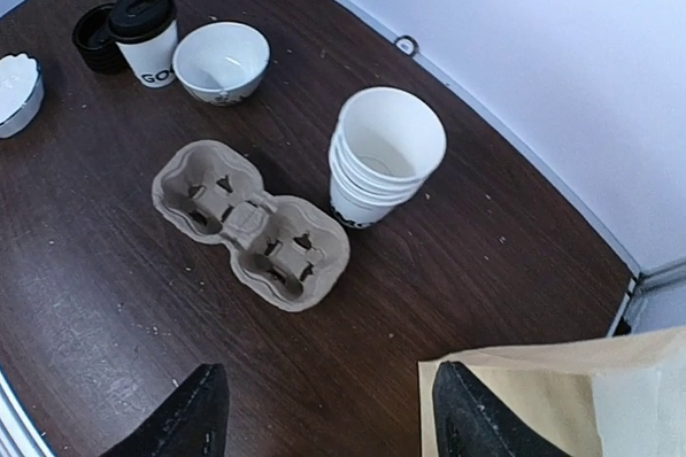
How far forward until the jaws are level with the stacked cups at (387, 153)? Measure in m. 0.271 metres.
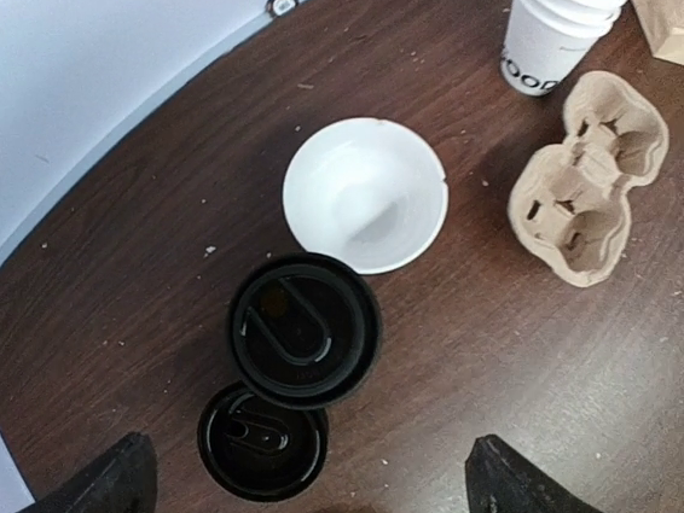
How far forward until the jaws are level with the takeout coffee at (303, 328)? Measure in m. 0.114 metres.
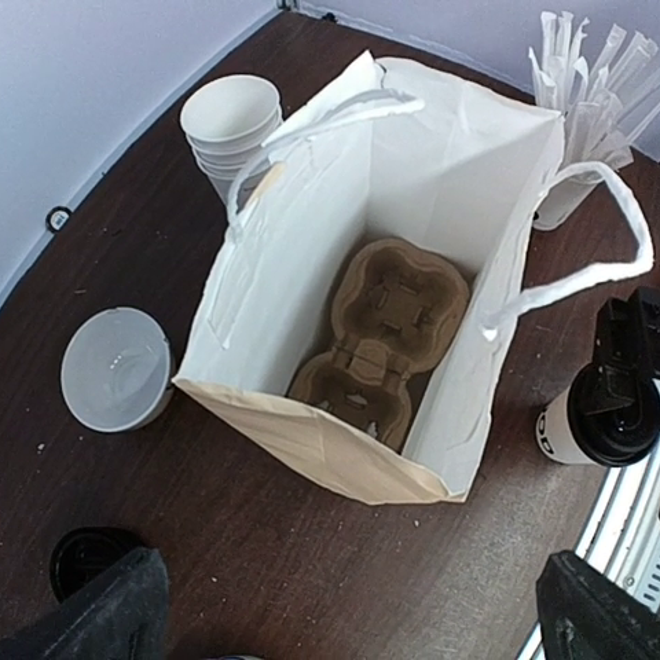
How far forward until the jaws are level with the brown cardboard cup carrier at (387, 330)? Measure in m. 0.333 metres.
